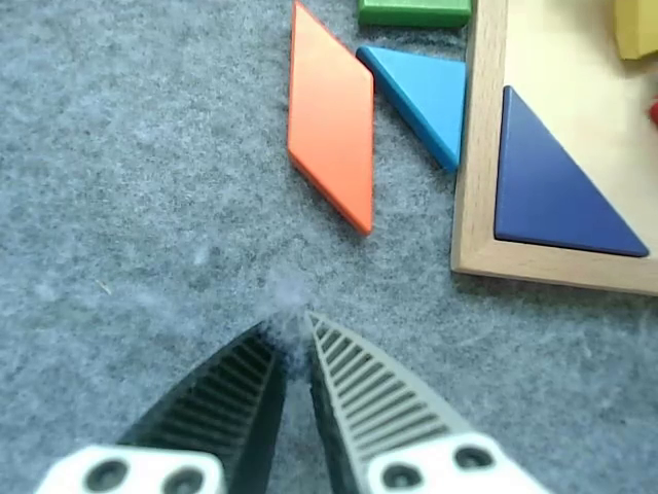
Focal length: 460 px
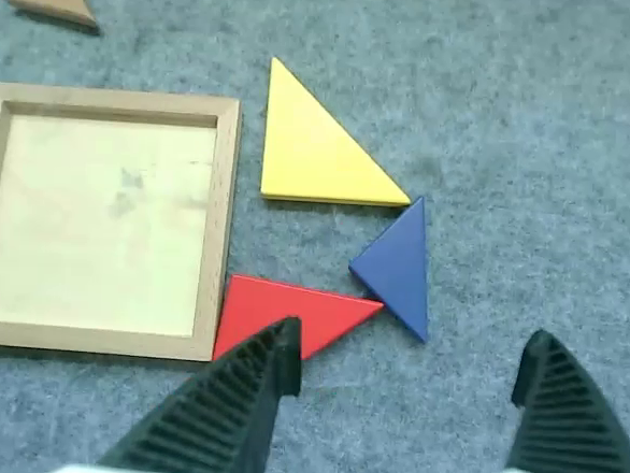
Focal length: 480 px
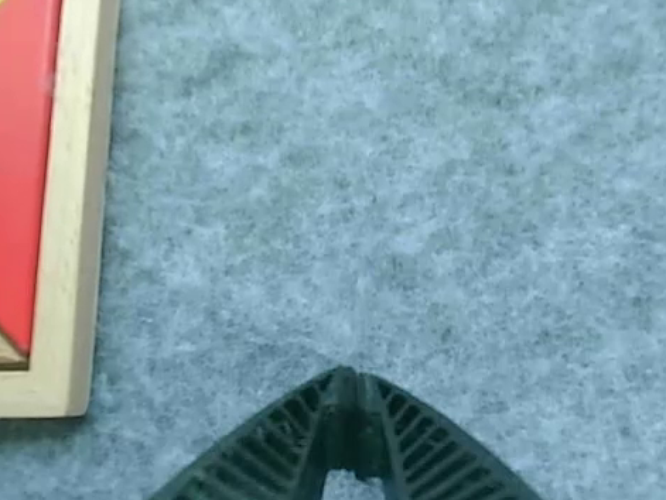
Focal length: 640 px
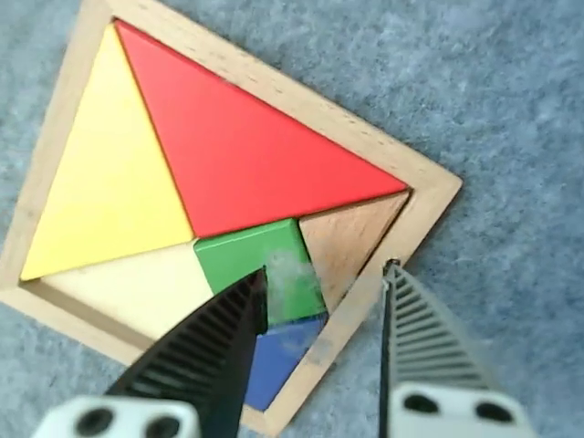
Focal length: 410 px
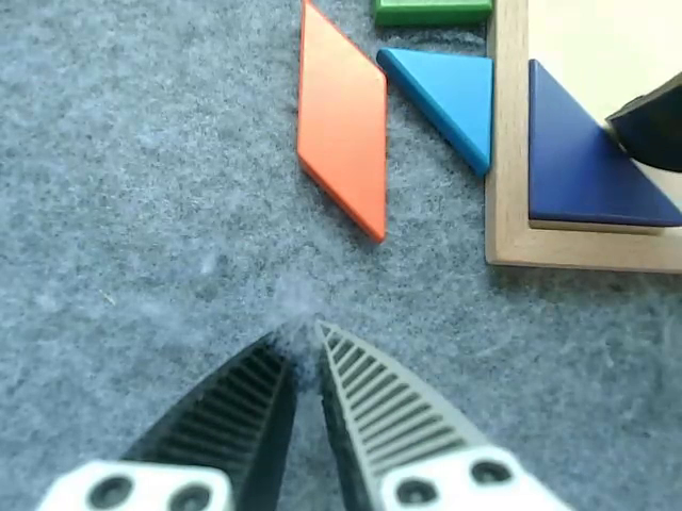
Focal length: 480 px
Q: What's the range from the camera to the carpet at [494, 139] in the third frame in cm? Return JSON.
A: {"estimate_cm": 14.6}
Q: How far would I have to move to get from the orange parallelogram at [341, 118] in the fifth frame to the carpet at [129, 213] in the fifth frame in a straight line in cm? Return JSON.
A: {"estimate_cm": 6.7}
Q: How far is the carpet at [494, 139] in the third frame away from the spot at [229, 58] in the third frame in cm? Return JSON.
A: {"estimate_cm": 6.8}
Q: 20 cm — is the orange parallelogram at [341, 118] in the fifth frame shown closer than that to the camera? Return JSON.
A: {"estimate": true}
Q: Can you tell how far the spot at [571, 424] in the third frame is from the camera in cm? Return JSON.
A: {"estimate_cm": 13.1}
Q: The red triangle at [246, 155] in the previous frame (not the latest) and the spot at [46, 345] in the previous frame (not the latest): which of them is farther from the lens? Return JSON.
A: {"estimate": "spot at [46, 345] in the previous frame (not the latest)"}
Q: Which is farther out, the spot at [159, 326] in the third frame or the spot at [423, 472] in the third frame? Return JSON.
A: {"estimate": "spot at [159, 326] in the third frame"}
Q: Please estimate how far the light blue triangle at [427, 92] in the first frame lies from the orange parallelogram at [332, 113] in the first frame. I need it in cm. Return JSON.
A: {"estimate_cm": 2.9}
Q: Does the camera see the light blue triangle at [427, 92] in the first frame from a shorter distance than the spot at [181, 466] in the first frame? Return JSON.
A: {"estimate": false}
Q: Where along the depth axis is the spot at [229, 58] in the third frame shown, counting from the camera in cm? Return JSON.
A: {"estimate_cm": 16.1}
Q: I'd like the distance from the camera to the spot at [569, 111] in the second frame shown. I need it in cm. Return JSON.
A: {"estimate_cm": 23.5}
